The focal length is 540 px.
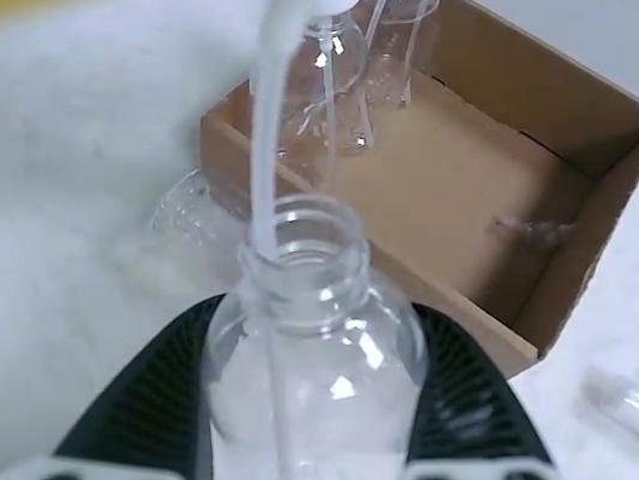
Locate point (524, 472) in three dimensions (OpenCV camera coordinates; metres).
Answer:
(0.030, 0.034, 0.079)

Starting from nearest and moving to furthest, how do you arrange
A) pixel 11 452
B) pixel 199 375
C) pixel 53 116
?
pixel 199 375
pixel 11 452
pixel 53 116

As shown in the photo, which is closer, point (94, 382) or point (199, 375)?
point (199, 375)

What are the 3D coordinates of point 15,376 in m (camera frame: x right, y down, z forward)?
(-0.114, 0.051, 0.208)

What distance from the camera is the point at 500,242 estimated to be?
0.882 ft

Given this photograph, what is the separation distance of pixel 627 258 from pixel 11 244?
29.5cm

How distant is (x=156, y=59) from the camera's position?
297 millimetres

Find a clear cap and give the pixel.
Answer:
[637,405]

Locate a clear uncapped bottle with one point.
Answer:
[317, 389]

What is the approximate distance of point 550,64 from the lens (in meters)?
0.27

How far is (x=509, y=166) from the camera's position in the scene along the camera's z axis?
0.29m

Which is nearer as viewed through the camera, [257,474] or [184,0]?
[257,474]

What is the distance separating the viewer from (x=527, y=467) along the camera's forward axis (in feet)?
0.26

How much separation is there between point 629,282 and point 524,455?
231 mm

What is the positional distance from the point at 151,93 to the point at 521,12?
0.26 m

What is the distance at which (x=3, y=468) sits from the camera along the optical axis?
19.2 cm

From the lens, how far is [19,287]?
22.4 centimetres

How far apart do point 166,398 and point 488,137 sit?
0.26 metres

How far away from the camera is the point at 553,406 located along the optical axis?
0.774 feet
